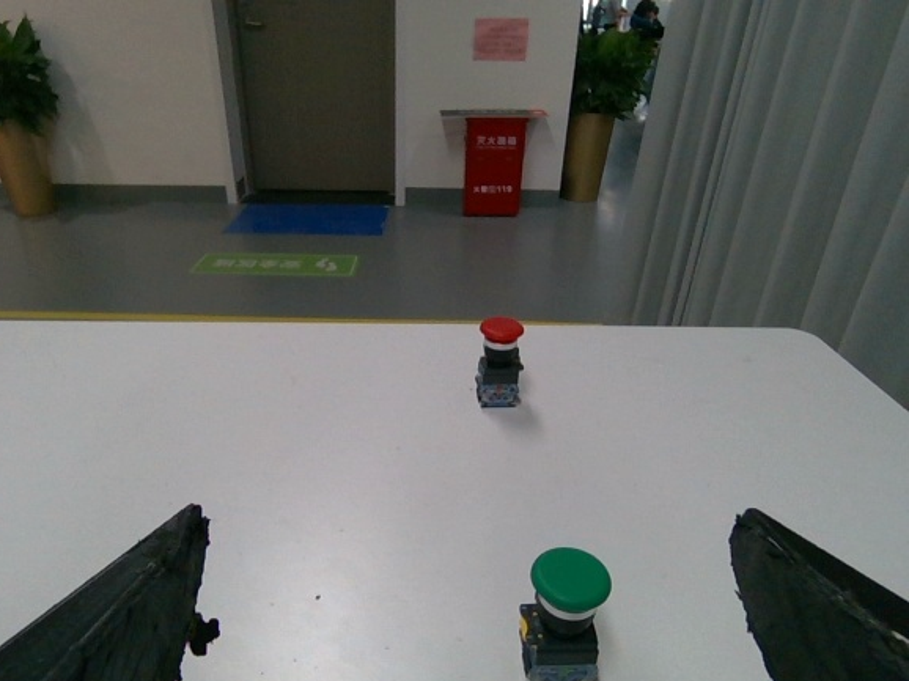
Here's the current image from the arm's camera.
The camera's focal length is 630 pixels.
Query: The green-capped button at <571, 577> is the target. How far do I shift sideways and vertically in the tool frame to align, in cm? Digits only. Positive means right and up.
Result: +6.8, -15.4
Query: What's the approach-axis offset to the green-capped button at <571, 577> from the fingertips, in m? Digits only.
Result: 0.132
